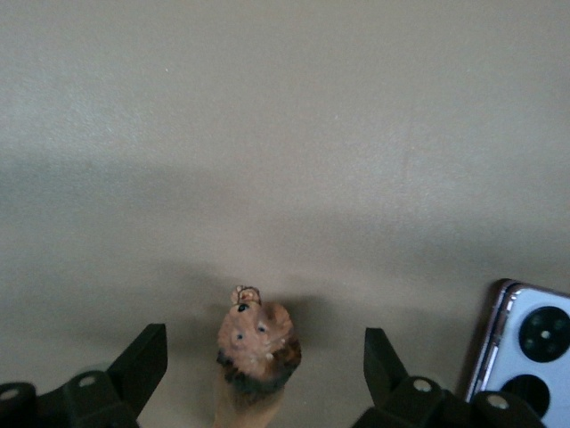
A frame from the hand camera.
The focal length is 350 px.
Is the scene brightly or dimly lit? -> Rather dimly, with soft shadows
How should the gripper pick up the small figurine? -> Gently, by the sides of its body
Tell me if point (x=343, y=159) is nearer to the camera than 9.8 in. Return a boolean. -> True
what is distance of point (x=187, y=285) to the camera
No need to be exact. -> 7 in
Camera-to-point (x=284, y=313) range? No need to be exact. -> 5 in
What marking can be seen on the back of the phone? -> Large dark round camera lenses
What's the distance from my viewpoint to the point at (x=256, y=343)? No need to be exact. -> 5 in
